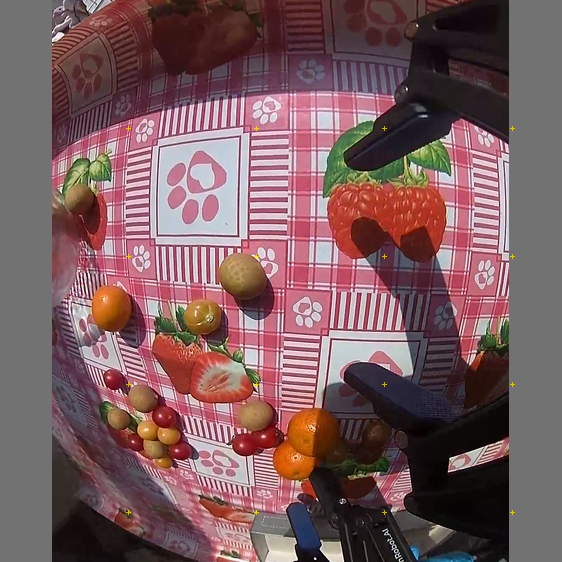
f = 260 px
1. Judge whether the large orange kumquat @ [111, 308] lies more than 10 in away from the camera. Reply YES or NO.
NO
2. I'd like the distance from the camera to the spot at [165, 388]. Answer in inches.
8.0
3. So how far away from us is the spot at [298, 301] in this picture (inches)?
6.5
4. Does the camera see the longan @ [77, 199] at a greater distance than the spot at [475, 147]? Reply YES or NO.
YES
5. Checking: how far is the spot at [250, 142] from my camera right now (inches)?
5.8
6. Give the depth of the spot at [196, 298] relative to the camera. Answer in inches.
6.9
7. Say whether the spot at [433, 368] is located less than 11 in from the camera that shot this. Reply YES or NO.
YES
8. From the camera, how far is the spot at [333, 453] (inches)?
6.7
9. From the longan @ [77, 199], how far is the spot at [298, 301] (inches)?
7.5
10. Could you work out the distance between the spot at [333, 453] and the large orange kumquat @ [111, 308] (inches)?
7.9
